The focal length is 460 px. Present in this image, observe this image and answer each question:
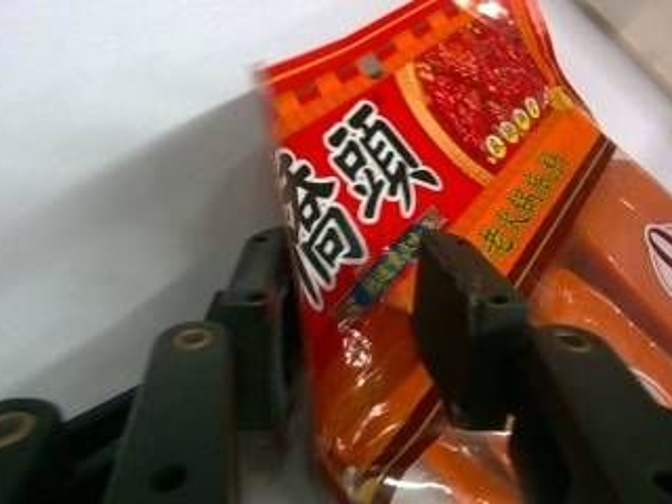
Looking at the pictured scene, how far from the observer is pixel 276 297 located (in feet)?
0.253

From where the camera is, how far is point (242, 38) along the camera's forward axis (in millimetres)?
142

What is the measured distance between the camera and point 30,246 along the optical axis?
0.297 ft

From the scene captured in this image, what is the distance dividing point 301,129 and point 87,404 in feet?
0.272

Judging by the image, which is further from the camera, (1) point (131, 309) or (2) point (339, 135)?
(2) point (339, 135)

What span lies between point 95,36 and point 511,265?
129mm

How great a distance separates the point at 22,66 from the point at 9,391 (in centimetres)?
7.8

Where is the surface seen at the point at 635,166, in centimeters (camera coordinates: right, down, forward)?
(10.7, -3.1, 16.8)

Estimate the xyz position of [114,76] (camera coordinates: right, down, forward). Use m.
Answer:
(-0.058, -0.046, 0.116)

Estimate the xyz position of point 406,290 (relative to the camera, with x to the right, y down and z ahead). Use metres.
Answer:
(0.017, 0.009, 0.112)

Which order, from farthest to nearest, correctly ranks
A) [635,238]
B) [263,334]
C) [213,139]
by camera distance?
1. [635,238]
2. [213,139]
3. [263,334]

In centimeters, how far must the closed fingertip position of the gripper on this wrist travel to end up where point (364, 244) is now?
1.0

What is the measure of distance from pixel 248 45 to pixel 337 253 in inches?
3.04

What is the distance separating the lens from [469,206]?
0.441 feet

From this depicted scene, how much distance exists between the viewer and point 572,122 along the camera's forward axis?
6.84 inches

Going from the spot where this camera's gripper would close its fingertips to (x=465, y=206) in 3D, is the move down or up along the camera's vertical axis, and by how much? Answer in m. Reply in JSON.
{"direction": "up", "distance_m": 0.021}

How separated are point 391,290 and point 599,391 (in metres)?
0.055

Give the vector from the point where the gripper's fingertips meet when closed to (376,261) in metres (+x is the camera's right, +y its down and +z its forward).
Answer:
(0.006, -0.005, 0.001)

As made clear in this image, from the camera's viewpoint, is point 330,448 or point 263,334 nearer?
point 263,334

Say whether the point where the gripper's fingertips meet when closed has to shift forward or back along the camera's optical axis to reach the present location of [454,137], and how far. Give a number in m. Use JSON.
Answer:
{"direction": "forward", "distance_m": 0.030}

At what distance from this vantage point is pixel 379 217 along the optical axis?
121 mm

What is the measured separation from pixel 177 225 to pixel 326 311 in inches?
1.65

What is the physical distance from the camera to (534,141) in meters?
0.161

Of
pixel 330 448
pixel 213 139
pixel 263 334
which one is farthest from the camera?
pixel 213 139

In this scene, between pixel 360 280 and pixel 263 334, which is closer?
pixel 263 334

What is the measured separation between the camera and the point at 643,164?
21.2cm

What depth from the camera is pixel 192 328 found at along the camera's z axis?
69 mm
